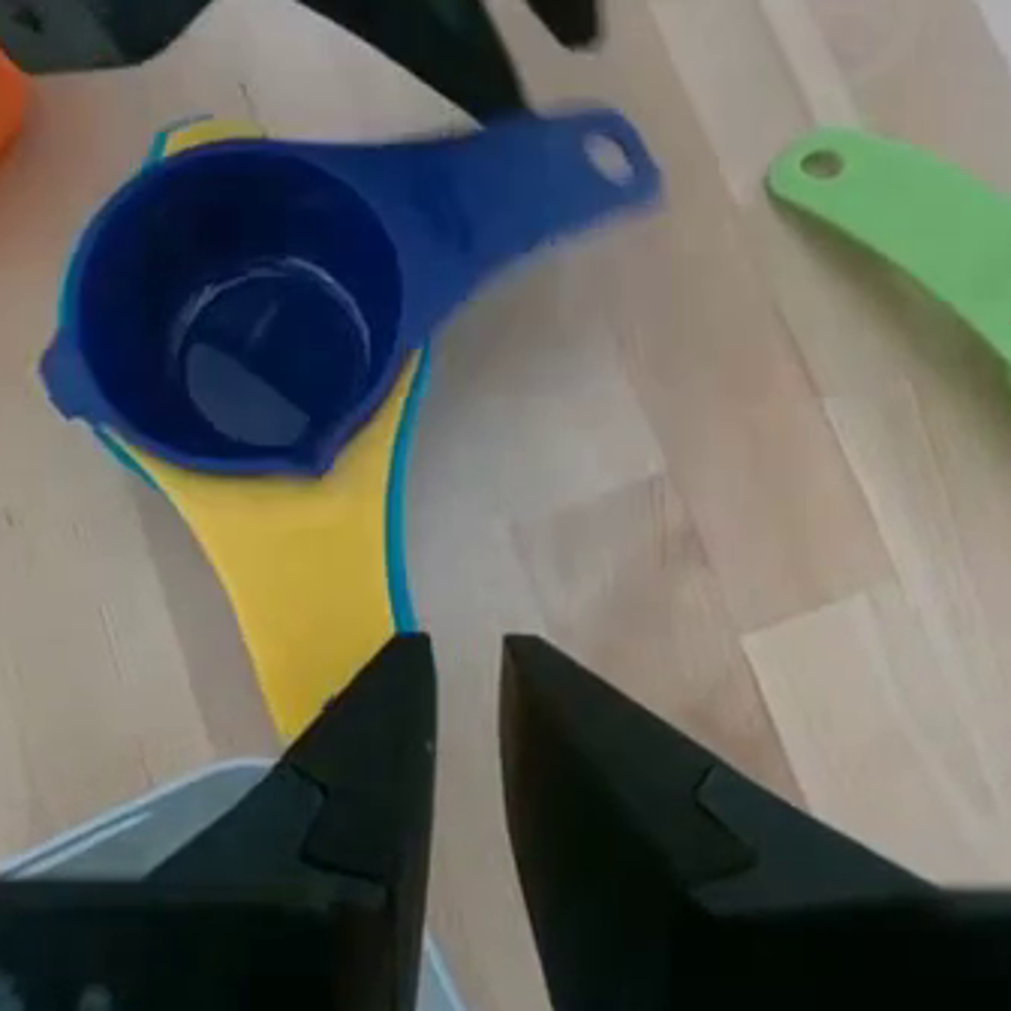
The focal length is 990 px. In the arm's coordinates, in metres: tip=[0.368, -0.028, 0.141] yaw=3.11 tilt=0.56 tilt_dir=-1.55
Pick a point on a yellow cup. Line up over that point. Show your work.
Yellow cup: pixel (308, 576)
Going straight down, the gripper lands at: (442, 689)
Offset right in the picture: about -0.029 m
Offset up in the picture: about 0.023 m
Picture right, in the arm's axes = (cos(yaw), sin(yaw)) = (cos(3.11), sin(3.11)) = (-1.000, 0.032)
Picture up, in the arm's axes = (-sin(yaw), cos(yaw)) = (-0.032, -1.000)
Move = offset right * picture right + offset up * picture up = -0.029 * (-1.000, 0.032) + 0.023 * (-0.032, -1.000) = (0.028, -0.024) m
Target = tip + move = (0.368, -0.028) + (0.028, -0.024) = (0.396, -0.052) m
Length of the move = sqrt(0.028^2 + (-0.024)^2) = 0.037 m
Lined up before moving (within 0.02 m)? 0.037 >= 0.02, so no
